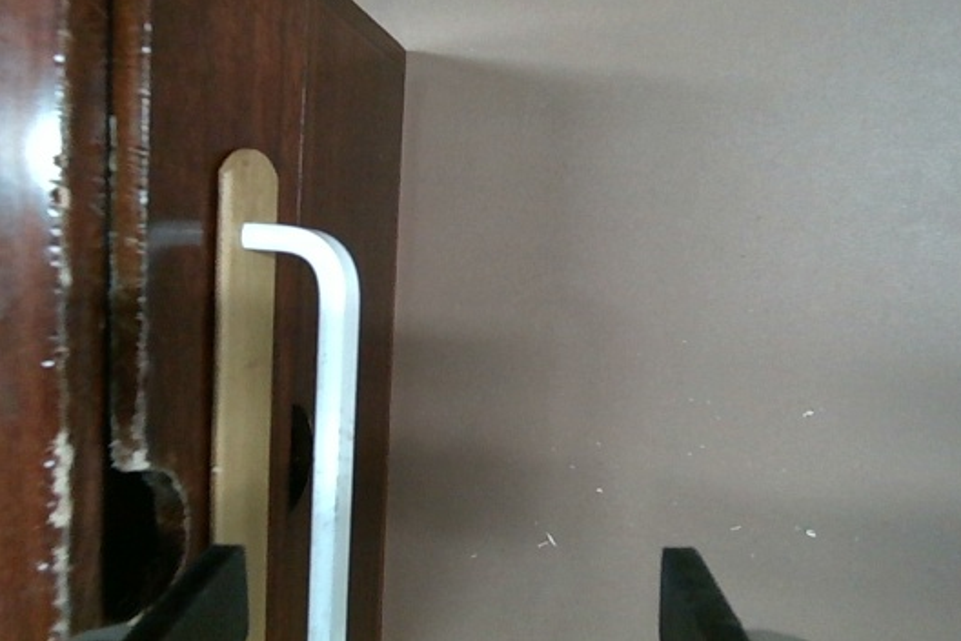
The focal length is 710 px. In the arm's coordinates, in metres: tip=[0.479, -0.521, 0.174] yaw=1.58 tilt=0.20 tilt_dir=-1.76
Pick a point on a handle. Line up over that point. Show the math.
Handle: pixel (332, 472)
Spot straight below the gripper: (549, 426)
Gap right in the picture ≈ -0.041 m
Gap up in the picture ≈ 0.018 m (measured parallel to the ground, though from here the point appears below the landing spot)
Picture right, in the arm's axes = (cos(yaw), sin(yaw)) = (cos(1.58), sin(1.58)) = (-0.009, 1.000)
Picture up, in the arm's axes = (-sin(yaw), cos(yaw)) = (-1.000, -0.009)
Move = gap right · picture right + gap up · picture up = -0.041 · (-0.009, 1.000) + 0.018 · (-1.000, -0.009) = (-0.018, -0.041) m
Target = tip + move = (0.479, -0.521) + (-0.018, -0.041) = (0.461, -0.562) m
Length of the move = √((-0.018)² + (-0.041)²) = 0.045 m
Lined up to begin with (within 0.02 m)? 0.045 ≥ 0.02, so no
